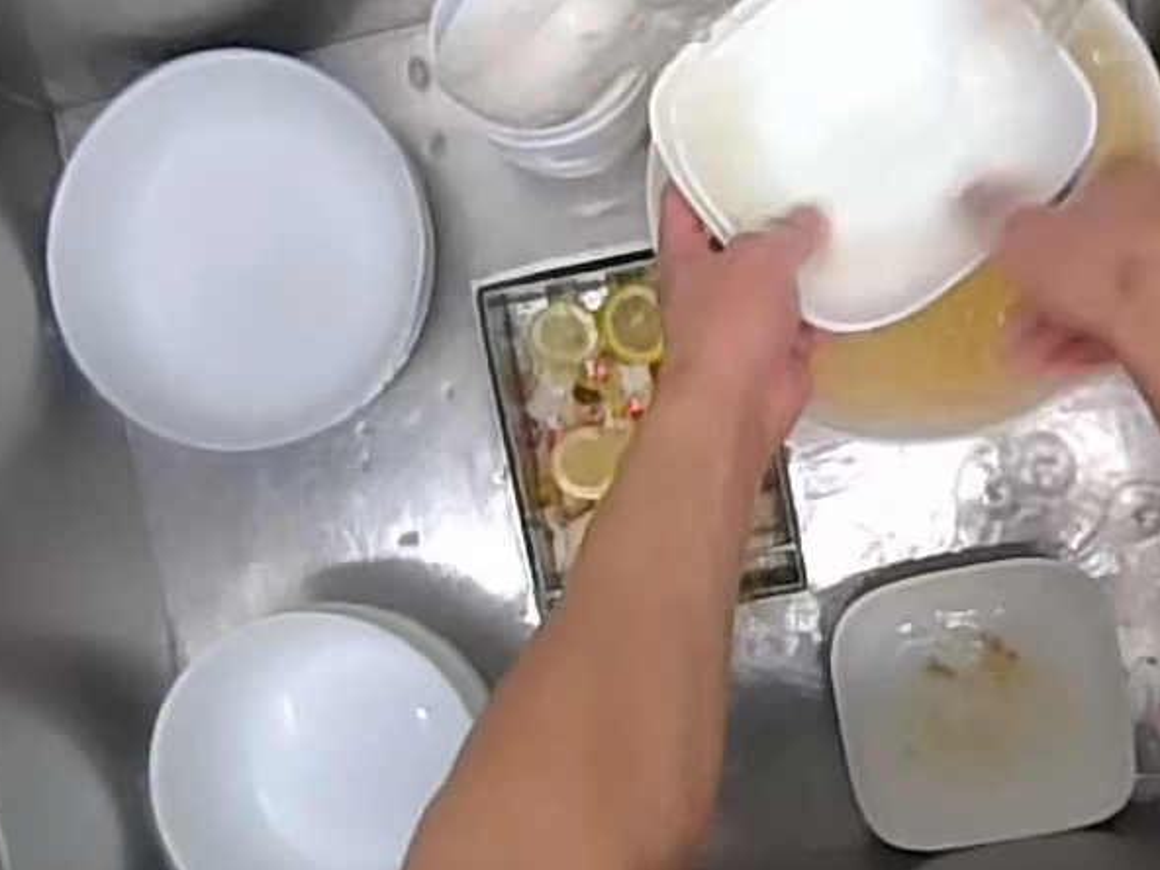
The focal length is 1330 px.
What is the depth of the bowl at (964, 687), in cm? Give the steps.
Edge pixels: (833, 703), (1131, 703)
Real span: about 16.3 cm
Span in pixels = 1131 - 833 = 298 px
Distance = focal length * real span / span in pixels = 1330 * 16.3 / 298 = 72.7 cm
